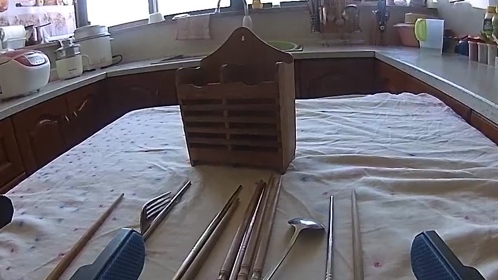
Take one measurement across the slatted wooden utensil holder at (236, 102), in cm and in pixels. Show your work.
Real size ≈ 18.9 cm
Edges: (234, 31), (237, 165)
Size in the image = √((237 − 234)² + (165 − 31)²) = 134 px
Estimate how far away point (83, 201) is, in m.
0.350
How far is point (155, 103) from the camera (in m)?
1.600
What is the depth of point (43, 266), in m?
0.229
